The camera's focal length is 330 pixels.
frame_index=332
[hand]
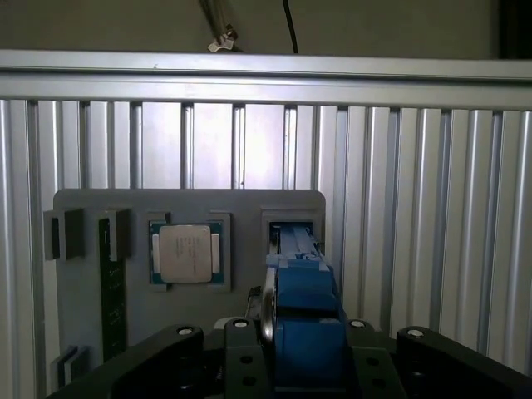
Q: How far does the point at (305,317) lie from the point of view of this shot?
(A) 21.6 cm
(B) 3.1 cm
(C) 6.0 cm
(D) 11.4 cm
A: (D)
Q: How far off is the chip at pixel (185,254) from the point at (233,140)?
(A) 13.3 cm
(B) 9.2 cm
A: (B)
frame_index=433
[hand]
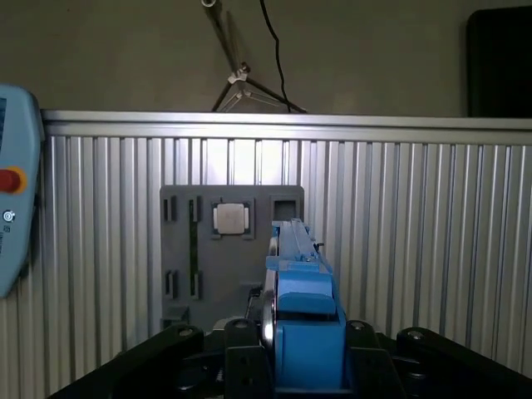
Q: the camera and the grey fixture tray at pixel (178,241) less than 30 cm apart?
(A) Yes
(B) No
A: (B)
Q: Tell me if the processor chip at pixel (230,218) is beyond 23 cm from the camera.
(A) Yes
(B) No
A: (A)
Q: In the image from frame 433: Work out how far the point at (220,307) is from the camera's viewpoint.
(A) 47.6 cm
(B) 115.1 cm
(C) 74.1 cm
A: (A)
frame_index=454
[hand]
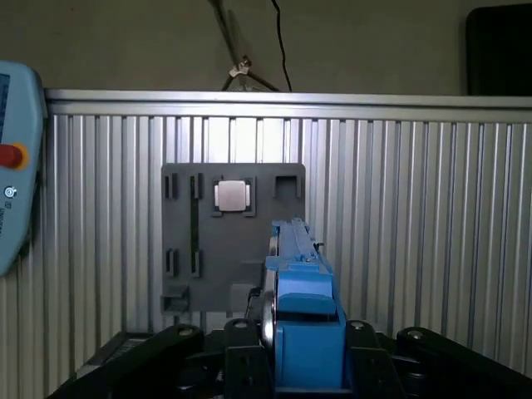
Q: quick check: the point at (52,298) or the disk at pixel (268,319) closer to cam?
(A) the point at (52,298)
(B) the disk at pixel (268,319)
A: (B)
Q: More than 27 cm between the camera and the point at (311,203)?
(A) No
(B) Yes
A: (B)
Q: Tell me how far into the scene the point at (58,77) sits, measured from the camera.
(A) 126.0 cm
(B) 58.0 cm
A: (A)
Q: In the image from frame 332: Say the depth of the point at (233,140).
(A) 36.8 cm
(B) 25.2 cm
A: (B)
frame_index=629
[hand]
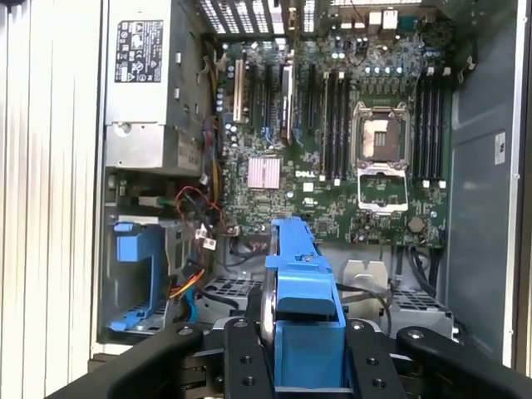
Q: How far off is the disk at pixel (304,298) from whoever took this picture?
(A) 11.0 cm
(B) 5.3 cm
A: (A)
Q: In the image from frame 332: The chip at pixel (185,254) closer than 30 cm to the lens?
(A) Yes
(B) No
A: (A)
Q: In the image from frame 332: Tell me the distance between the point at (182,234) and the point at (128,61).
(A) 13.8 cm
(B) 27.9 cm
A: (A)
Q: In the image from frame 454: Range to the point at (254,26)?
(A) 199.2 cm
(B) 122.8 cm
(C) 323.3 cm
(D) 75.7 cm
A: (B)
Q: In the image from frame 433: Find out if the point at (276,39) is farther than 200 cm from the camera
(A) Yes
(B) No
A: (B)
